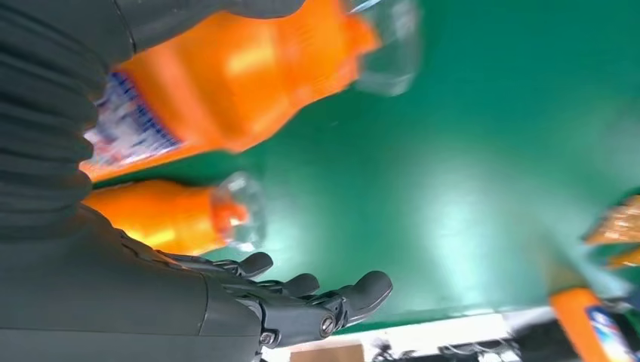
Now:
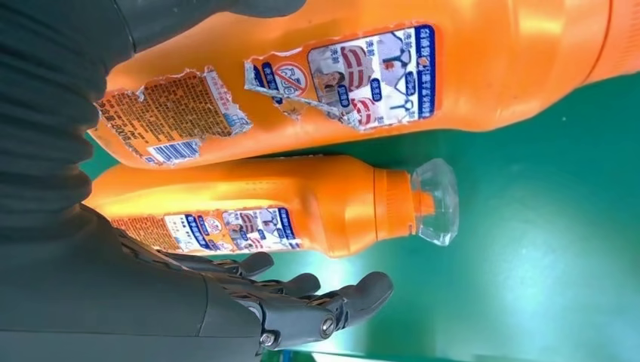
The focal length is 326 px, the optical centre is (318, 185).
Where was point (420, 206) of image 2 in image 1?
[229, 218]
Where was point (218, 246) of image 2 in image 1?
hidden
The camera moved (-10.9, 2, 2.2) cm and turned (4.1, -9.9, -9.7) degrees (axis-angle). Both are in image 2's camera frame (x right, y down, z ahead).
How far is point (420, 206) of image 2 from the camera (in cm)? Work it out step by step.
Match in image 1: (229, 218)
Lens distortion: small
Without the rotation = (229, 218) rotated by (-4.1, 9.9, 9.7) degrees = (281, 230)
Disparity in x = 281 - 420 = -139 px
Pixels from centre = 281 - 318 = -37 px
Depth = (focal length × move right - pixels from centre × move ahead) / disparity = (326 × (-10.9) - (-37) × 2.2) / (-139) = (-3553.4 - (-81.4)) / (-139) = -3472 / (-139) = 25.0 cm
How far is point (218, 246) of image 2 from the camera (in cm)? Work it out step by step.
Match in image 1: hidden, so can't triangulate
Depth by eye ≈ 28.4 cm
